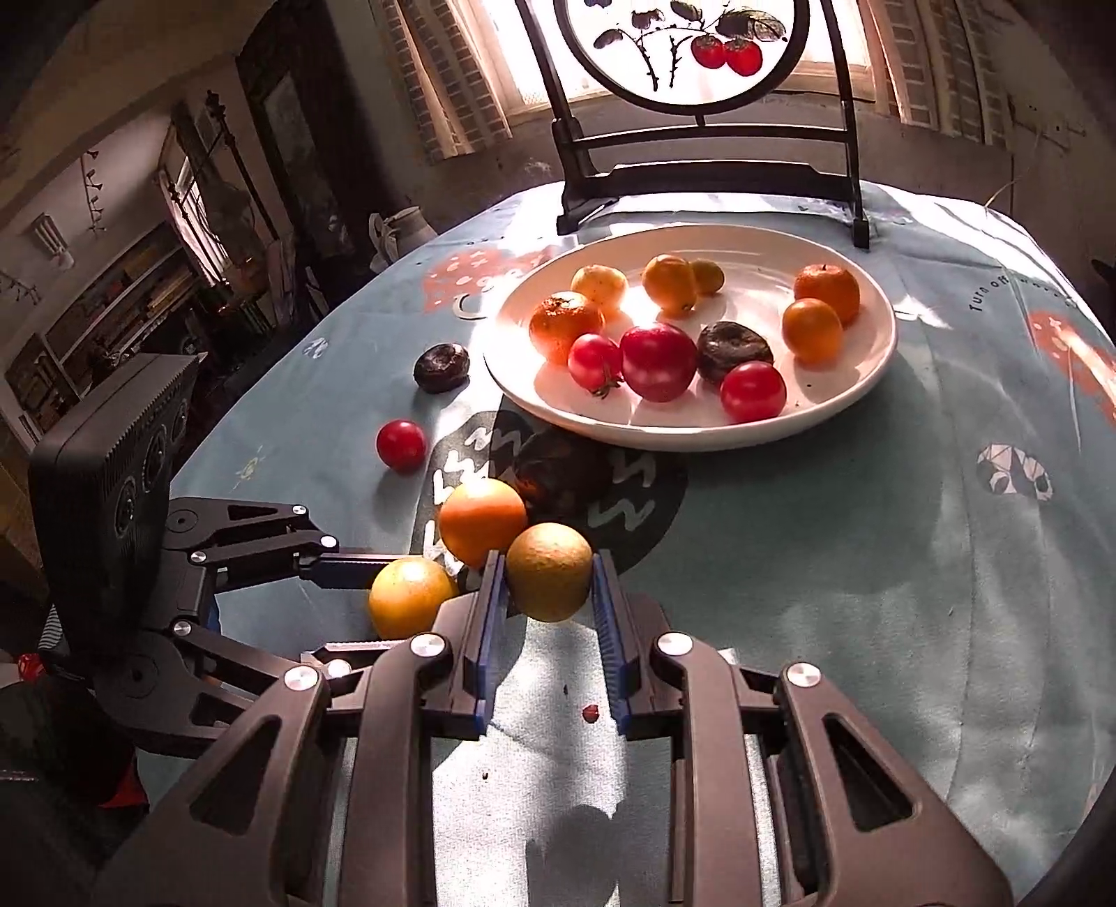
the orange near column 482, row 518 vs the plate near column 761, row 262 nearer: orange
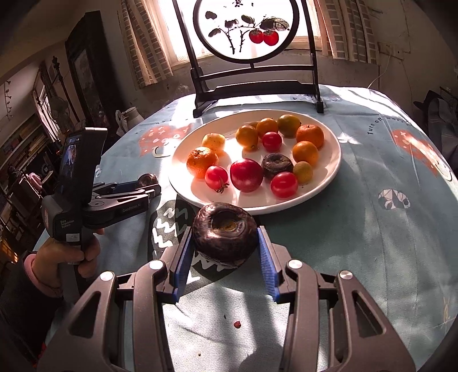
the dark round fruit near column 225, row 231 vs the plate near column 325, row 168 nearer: dark round fruit
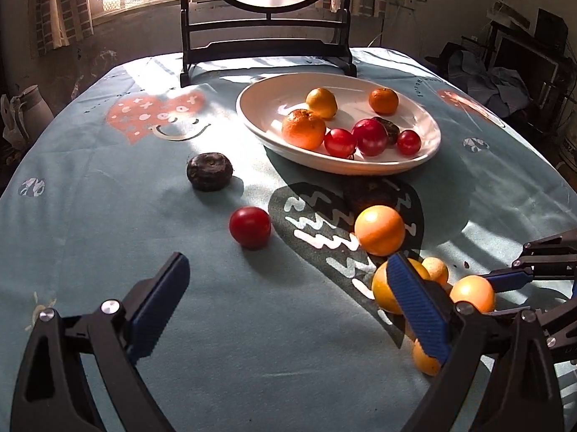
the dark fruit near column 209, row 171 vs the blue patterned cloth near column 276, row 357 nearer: blue patterned cloth
